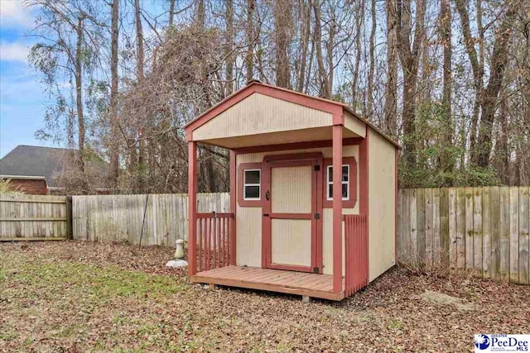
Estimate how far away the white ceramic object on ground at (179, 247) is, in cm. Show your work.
Edges: (179, 238), (179, 259)
Physical size ~ 39.4 cm
Apparent size = 259 - 238 = 21 px
Focal length ~ 370 px
Distance from the camera = focal length * physical size / apparent size = 370 * 39.4 / 21 = 694.2 cm
